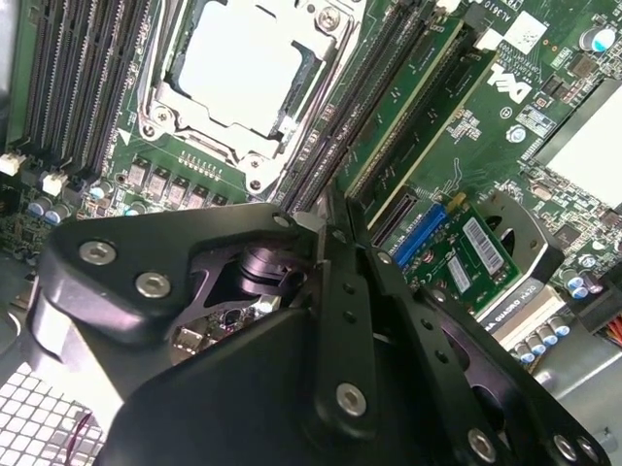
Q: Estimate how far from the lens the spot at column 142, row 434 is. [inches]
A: approx. 2.0 in
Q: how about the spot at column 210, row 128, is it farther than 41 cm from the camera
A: no
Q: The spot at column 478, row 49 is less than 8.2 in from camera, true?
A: yes
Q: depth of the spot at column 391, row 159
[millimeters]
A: approx. 175 mm
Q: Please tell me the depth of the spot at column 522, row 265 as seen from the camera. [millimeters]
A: approx. 132 mm
